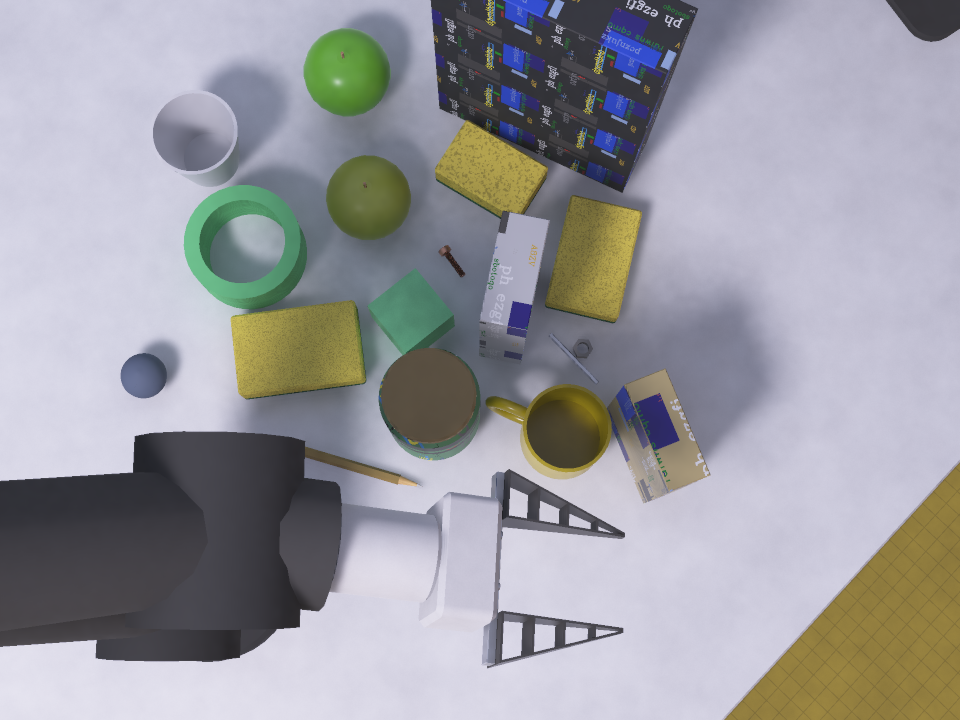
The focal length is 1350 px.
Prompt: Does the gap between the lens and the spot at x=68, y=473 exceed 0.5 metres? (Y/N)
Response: Y

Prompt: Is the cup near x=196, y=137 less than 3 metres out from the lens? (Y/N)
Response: Y

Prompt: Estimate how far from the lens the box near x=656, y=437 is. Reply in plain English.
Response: From the lens, the box near x=656, y=437 is about 1.05 metres away.

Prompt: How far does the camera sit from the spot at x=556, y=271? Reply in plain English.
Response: Seen from the camera, the spot at x=556, y=271 lies at a depth of 1.21 metres.

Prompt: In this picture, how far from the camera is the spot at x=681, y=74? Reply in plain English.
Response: The z-distance from the camera to the spot at x=681, y=74 is 1.27 metres.

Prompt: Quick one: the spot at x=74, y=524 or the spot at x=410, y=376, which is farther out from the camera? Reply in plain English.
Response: Seen from the camera, of the spot at x=410, y=376 and the spot at x=74, y=524 the further one is the spot at x=410, y=376.

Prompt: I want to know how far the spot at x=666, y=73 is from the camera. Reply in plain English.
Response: The distance between the lens and the spot at x=666, y=73 is 0.96 metres.

